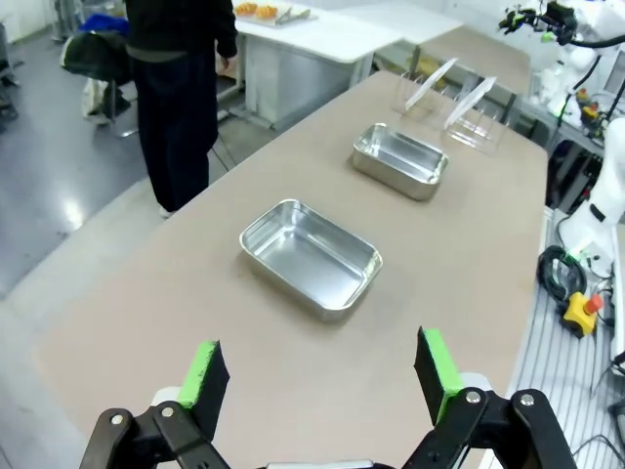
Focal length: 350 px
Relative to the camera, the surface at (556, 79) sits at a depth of 69 inches.
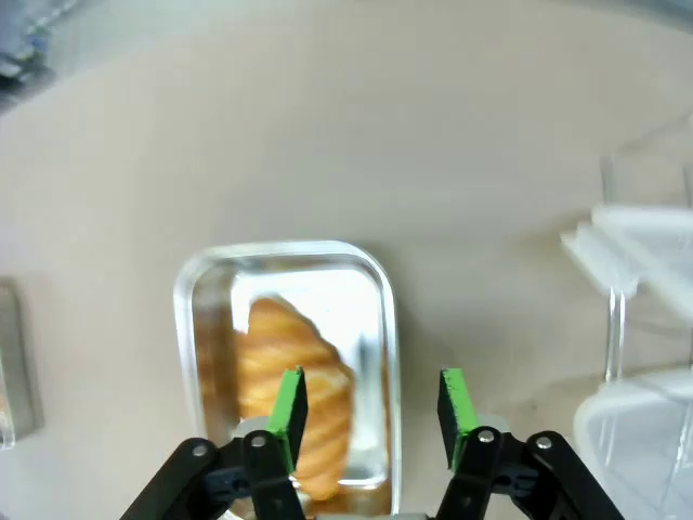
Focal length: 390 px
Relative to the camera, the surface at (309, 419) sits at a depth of 9 inches.
